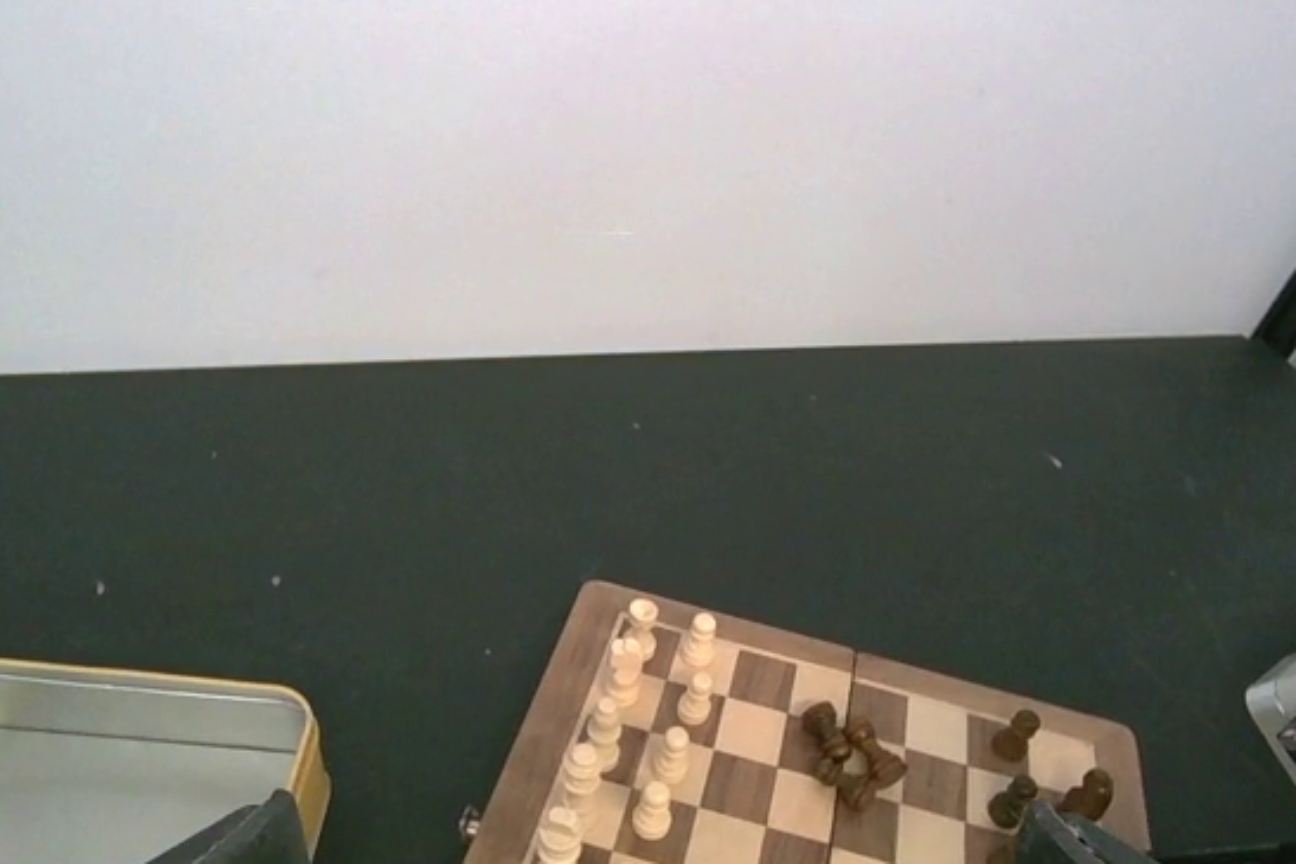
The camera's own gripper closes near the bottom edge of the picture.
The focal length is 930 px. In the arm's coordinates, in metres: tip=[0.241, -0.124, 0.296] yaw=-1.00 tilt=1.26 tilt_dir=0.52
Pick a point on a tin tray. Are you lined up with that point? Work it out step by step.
Tin tray: pixel (46, 777)
Going straight down, the gripper lands: below the image
Offset right in the image ~ -0.229 m
Offset up in the image ~ 0.169 m
Image right, in the arm's axes = (cos(yaw), sin(yaw)) = (cos(-1.00), sin(-1.00)) = (0.540, -0.841)
Image up, in the arm's axes = (-sin(yaw), cos(yaw)) = (0.841, 0.540)
Move = offset right * image right + offset up * image up = -0.229 * (0.540, -0.841) + 0.169 * (0.841, 0.540) = (0.018, 0.284) m
Goal = tip + move = (0.241, -0.124) + (0.018, 0.284) = (0.259, 0.160) m
Length of the move = sqrt(0.018**2 + 0.284**2) = 0.285 m
Lined up (within 0.02 m)? 0.285 >= 0.02, so no
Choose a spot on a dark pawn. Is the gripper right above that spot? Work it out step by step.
Dark pawn: pixel (1010, 742)
Going straight down, the gripper lands: below the image
Offset right in the image ~ 0.198 m
Offset up in the image ~ 0.205 m
Image right, in the arm's axes = (cos(yaw), sin(yaw)) = (cos(-1.00), sin(-1.00)) = (0.540, -0.841)
Image up, in the arm's axes = (-sin(yaw), cos(yaw)) = (0.841, 0.540)
Move = offset right * image right + offset up * image up = 0.198 * (0.540, -0.841) + 0.205 * (0.841, 0.540) = (0.279, -0.056) m
Goal = tip + move = (0.241, -0.124) + (0.279, -0.056) = (0.520, -0.180) m
Length of the move = sqrt(0.279**2 + (-0.056)**2) = 0.285 m
Lined up (within 0.02 m)? 0.285 >= 0.02, so no
